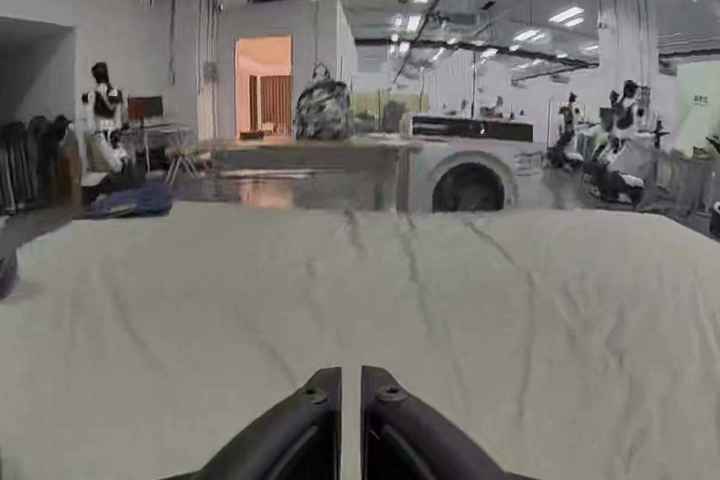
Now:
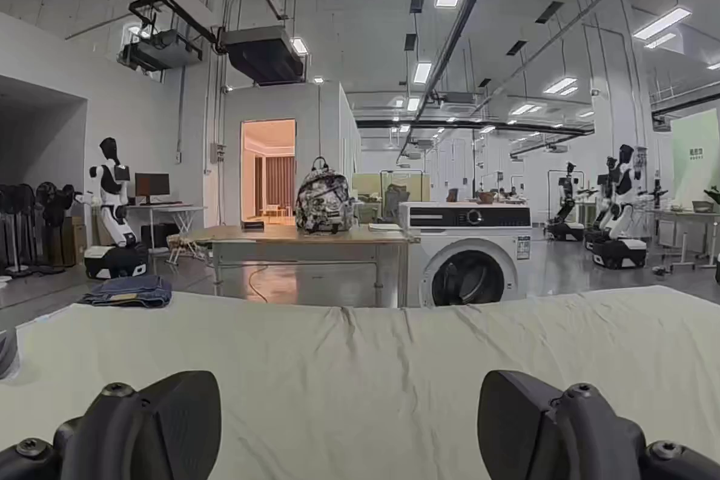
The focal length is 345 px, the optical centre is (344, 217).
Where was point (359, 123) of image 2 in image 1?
[357, 40]
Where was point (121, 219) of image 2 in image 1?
[116, 144]
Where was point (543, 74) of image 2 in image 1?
[549, 2]
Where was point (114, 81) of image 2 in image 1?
[103, 6]
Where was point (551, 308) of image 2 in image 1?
[554, 219]
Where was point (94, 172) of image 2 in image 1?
[86, 99]
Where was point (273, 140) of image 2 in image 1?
[268, 58]
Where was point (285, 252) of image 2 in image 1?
[284, 161]
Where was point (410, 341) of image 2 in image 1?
[416, 237]
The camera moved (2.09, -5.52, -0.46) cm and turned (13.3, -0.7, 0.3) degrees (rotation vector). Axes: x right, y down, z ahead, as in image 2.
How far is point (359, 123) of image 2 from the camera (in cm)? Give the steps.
In image 1: (357, 40)
Lens distortion: too large to triangulate
Estimated depth ≈ 832.4 cm
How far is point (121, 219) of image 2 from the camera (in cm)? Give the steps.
In image 1: (116, 144)
Lens distortion: too large to triangulate
Estimated depth ≈ 329.7 cm
